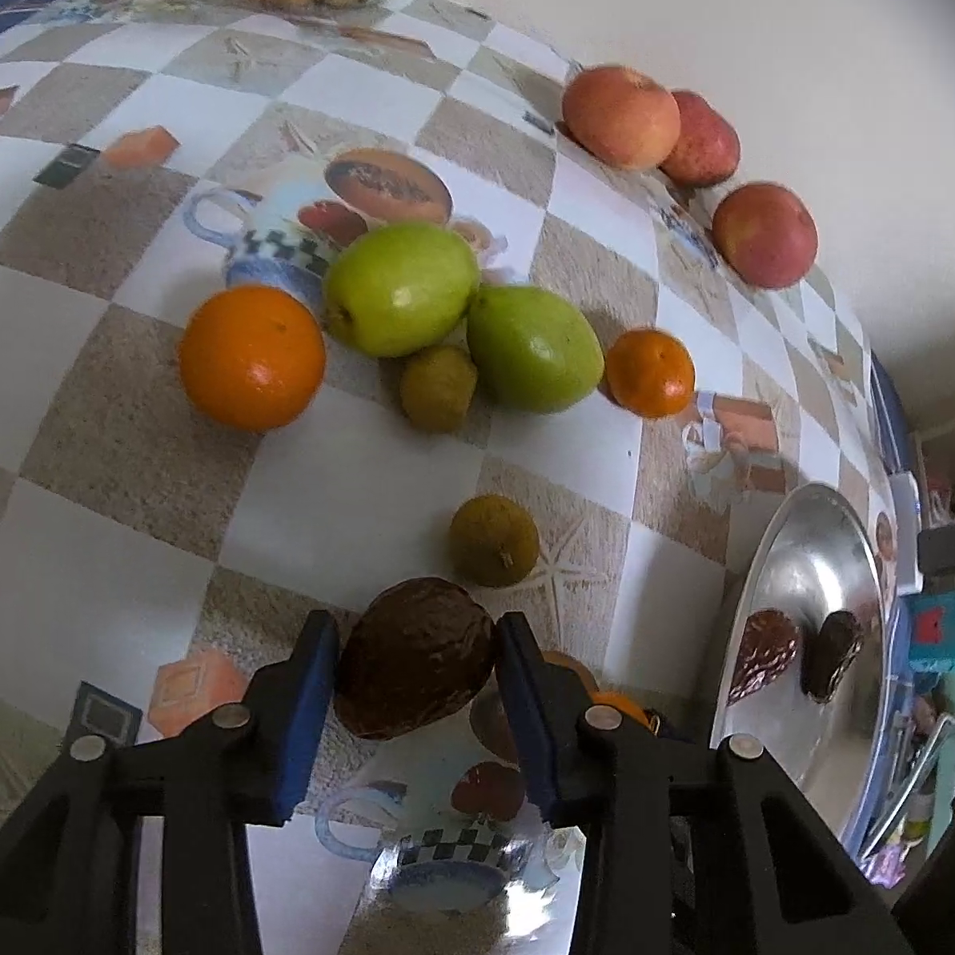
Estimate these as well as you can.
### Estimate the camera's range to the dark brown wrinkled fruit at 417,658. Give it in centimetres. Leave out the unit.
10.7

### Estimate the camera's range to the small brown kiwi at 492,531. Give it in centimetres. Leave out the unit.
13.0

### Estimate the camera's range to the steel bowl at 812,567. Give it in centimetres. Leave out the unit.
21.8

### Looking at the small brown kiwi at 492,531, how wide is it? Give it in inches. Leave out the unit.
1.0

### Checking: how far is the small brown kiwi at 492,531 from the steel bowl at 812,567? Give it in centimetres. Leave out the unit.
23.7

